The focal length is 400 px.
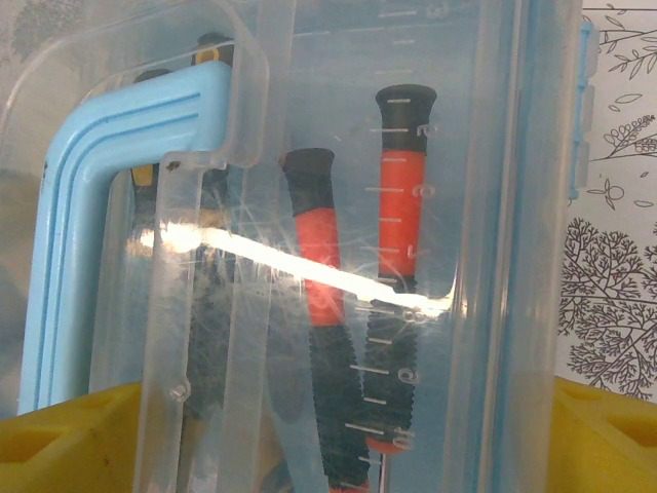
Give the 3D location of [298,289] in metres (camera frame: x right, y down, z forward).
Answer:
(-0.009, 0.011, 0.108)

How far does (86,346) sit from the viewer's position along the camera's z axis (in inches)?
4.02

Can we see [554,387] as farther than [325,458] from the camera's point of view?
No

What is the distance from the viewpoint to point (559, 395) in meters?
0.078

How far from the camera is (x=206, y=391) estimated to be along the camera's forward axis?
9.8cm

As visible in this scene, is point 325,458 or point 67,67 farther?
point 67,67

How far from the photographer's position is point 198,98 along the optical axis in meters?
0.086

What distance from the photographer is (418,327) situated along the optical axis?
104 millimetres

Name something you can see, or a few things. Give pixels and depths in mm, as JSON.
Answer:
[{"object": "darker blue handle", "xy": [72, 257], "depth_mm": 98}]

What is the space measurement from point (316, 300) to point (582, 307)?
0.414 ft

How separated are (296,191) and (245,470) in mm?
74

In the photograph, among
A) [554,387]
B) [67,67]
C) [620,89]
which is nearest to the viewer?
[554,387]

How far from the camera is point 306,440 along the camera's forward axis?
0.107m

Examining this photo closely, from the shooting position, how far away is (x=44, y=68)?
27.6cm

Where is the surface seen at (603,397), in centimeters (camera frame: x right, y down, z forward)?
(5.3, 3.0, 7.7)

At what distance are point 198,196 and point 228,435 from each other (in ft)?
0.195

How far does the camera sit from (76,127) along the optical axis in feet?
0.312

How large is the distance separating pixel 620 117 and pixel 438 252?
123 mm
